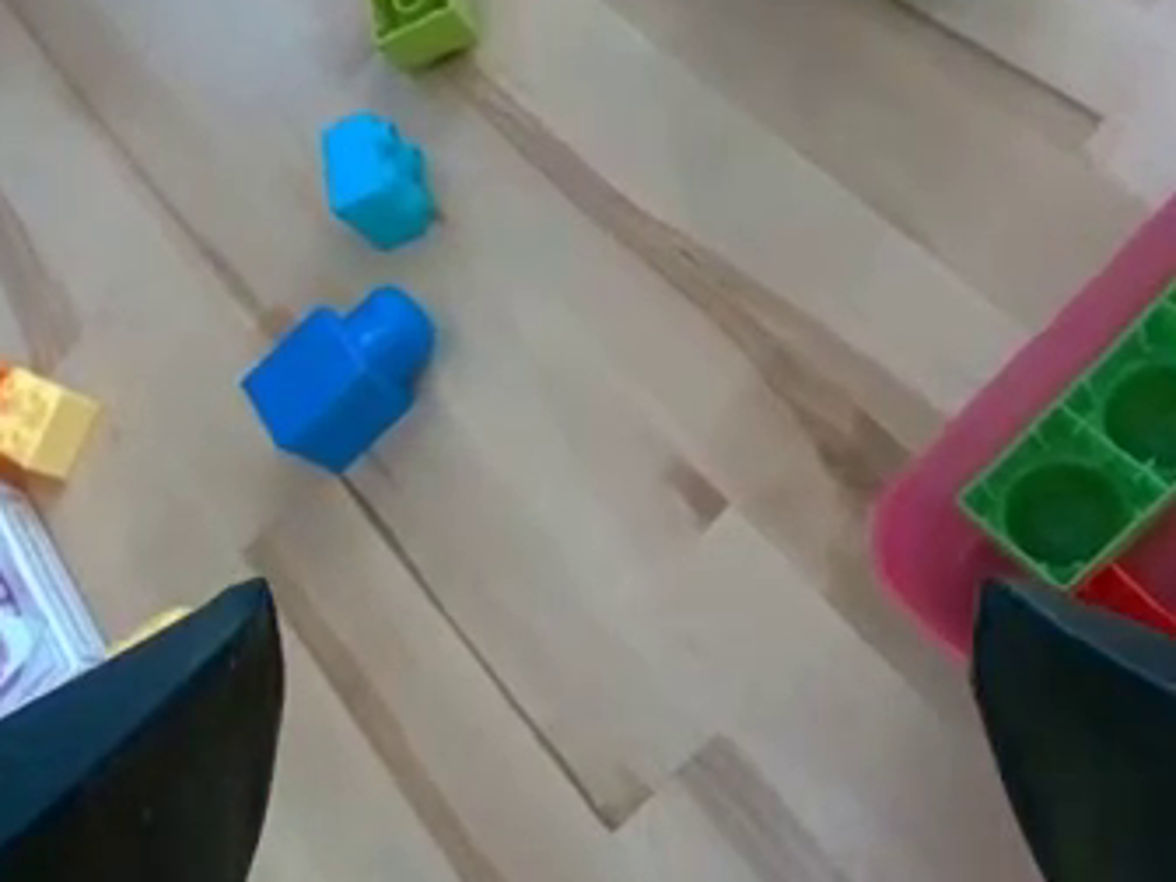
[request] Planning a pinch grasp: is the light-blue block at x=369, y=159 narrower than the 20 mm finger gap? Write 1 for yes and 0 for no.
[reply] 0
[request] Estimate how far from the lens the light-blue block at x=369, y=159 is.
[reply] 368 mm
